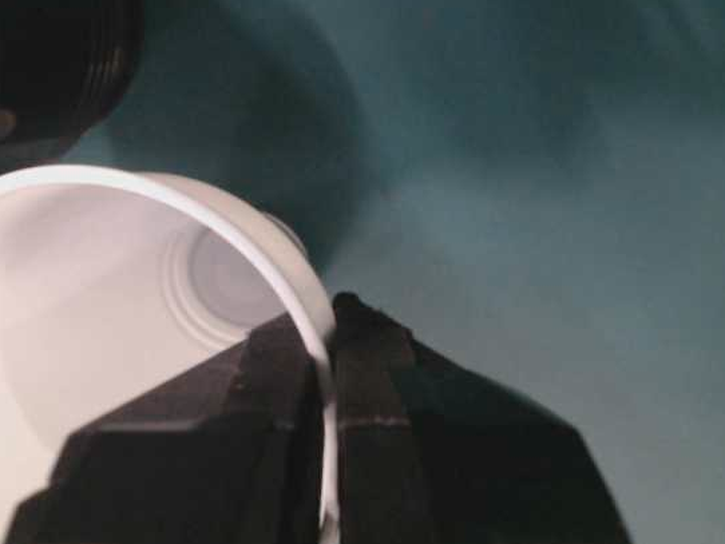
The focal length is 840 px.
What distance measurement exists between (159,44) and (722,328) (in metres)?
0.142

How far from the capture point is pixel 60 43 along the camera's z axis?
5.84 inches

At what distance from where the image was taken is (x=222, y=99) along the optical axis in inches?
7.42

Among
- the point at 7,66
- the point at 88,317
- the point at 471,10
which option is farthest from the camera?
the point at 471,10

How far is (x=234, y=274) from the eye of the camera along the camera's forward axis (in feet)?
0.555

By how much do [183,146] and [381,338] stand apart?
0.106 metres

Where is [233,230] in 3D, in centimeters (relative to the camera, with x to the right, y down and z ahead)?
(-1.6, -0.5, 10.5)

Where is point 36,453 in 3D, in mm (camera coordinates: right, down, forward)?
(-56, 31, 143)

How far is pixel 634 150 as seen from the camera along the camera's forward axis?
0.591 ft

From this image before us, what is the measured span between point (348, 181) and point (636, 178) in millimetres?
63

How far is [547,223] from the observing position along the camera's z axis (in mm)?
187

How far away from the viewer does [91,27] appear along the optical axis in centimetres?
15.9

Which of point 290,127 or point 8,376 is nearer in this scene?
point 8,376

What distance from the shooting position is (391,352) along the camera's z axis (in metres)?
0.097

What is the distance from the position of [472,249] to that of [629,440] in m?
0.061

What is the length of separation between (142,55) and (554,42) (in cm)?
8.9

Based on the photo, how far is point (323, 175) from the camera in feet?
0.625

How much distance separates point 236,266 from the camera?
16.9 centimetres

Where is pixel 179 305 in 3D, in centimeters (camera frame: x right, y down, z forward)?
(-3.6, 0.7, 16.7)

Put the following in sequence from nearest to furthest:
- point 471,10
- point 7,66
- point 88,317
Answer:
1. point 7,66
2. point 88,317
3. point 471,10

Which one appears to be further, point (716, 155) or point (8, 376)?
point (716, 155)

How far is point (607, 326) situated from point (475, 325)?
0.031 meters
